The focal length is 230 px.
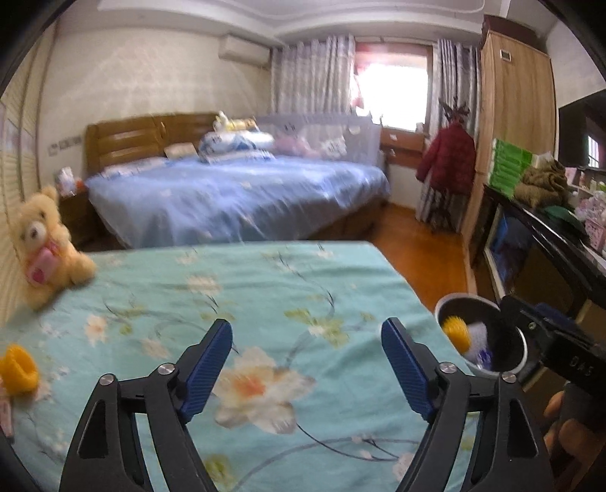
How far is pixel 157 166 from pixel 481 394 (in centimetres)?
223.8

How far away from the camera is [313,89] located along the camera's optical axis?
237.2 centimetres

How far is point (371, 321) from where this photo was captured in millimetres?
296

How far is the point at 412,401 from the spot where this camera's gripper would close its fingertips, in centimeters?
7.5

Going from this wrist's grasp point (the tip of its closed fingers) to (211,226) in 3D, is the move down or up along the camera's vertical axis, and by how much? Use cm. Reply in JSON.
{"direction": "up", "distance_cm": 11.7}

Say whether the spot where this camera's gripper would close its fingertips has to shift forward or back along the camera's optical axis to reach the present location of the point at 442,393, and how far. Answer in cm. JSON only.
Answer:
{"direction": "back", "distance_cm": 7.2}

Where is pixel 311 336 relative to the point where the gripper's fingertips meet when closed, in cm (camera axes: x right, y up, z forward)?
(0.7, -5.7, 14.0)

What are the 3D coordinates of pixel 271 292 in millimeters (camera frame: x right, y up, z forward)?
(-52, -48, 341)

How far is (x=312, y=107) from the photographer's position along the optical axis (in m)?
2.488

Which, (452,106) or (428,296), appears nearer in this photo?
(428,296)

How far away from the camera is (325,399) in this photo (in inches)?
7.71

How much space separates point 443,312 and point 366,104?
3124mm

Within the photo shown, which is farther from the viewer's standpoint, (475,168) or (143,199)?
(475,168)

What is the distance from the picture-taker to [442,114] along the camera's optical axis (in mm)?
1739

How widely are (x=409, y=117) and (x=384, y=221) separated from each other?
57.69 inches

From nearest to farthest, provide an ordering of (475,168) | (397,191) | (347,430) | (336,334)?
(347,430) < (336,334) < (475,168) < (397,191)

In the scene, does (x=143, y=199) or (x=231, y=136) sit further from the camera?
(x=231, y=136)

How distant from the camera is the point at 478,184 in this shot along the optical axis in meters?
1.463

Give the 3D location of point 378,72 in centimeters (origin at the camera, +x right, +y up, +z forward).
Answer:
(97.1, 254.4, 229.5)

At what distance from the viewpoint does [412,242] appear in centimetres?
176.9

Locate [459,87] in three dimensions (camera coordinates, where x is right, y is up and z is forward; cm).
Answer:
(151.7, 170.8, 144.7)

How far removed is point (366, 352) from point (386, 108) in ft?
10.214

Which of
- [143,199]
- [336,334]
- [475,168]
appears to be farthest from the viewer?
[475,168]

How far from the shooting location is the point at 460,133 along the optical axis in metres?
1.550

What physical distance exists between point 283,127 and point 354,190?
139.8 cm

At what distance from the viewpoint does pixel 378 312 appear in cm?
31.4

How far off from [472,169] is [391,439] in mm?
2290
